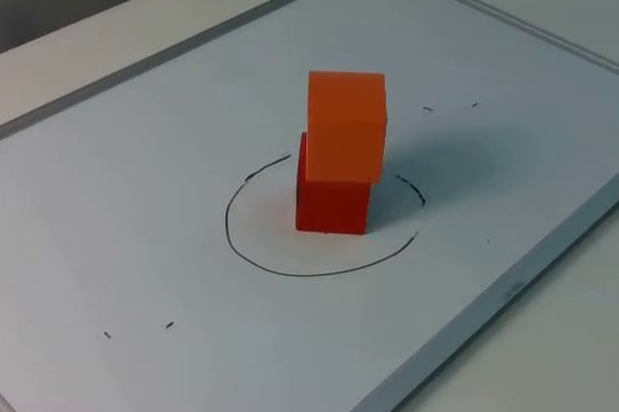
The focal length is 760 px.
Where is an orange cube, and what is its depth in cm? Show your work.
Pixel: (346, 102)
Edges: (345, 181), (348, 73)
Size in pixels = sqrt((348 - 345)**2 + (181 - 73)**2) = 108 px
True size ~ 6.9 cm
Depth = focal length * true size / size in pixels = 760 * 6.9 / 108 = 48.6 cm
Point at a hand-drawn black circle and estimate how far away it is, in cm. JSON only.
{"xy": [269, 270], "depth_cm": 52.0}
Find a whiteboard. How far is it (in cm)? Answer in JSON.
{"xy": [183, 383], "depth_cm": 45.9}
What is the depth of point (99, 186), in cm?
57.3
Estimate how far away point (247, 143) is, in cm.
61.1
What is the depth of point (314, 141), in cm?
48.1
